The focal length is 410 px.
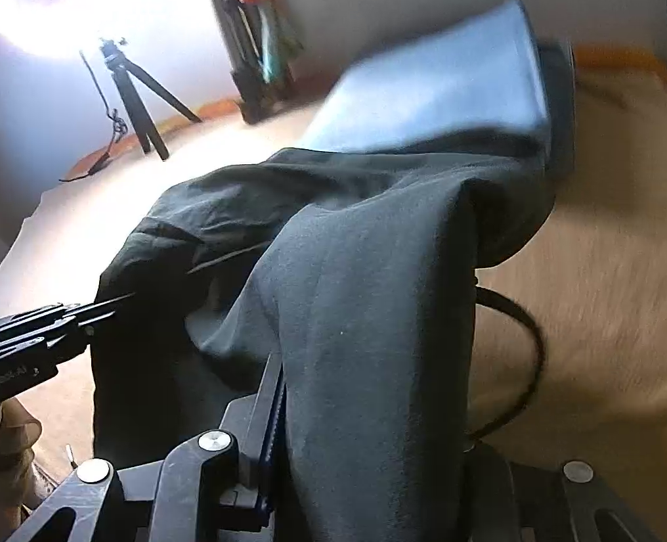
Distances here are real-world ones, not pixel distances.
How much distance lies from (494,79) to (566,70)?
3.35 inches

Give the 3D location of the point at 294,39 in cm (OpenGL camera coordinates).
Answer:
(-5.1, 30.8, -47.6)

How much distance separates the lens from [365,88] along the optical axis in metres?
0.43

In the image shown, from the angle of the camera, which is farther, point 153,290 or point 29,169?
point 29,169

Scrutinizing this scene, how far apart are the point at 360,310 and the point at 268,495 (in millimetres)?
48

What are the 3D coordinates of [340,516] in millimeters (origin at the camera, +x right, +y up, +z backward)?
(2, -49, -70)

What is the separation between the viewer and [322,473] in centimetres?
7.8

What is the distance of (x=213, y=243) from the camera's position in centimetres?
22.3

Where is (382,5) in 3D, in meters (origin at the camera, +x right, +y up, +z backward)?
(0.066, 0.347, -0.447)

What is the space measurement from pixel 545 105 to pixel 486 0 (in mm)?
265

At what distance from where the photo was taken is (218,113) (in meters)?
0.61

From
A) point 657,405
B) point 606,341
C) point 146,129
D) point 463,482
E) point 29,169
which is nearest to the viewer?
point 463,482

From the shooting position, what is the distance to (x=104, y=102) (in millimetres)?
693

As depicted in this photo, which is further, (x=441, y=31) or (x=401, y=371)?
(x=441, y=31)

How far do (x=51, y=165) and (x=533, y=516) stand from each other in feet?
4.06

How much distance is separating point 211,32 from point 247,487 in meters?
0.62

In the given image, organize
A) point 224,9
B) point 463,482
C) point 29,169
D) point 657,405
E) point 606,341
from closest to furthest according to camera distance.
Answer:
1. point 463,482
2. point 657,405
3. point 606,341
4. point 224,9
5. point 29,169

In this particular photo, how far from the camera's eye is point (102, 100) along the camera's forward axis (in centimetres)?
68.5

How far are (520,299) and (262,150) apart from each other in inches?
14.21

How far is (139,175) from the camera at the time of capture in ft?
1.97

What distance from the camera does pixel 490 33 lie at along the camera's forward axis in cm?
35.5

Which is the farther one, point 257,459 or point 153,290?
point 153,290

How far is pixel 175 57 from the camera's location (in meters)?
0.56
